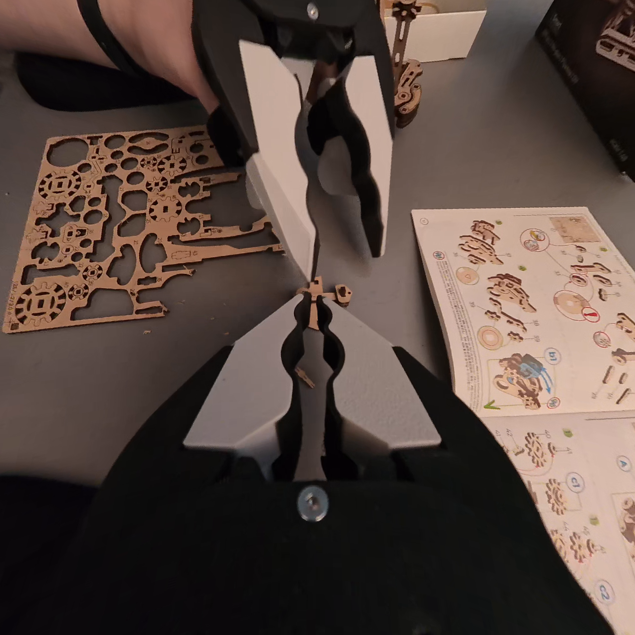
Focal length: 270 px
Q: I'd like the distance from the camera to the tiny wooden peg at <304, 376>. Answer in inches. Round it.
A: 6 inches.
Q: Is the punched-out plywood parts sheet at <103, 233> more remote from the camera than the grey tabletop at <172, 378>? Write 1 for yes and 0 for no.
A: 1
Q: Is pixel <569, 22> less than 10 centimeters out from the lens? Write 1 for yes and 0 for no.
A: 0
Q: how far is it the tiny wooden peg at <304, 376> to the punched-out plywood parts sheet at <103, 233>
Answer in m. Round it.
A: 0.18 meters.
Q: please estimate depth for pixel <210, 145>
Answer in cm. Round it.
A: 22 centimeters.
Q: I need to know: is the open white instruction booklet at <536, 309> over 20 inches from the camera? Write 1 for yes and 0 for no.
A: 0
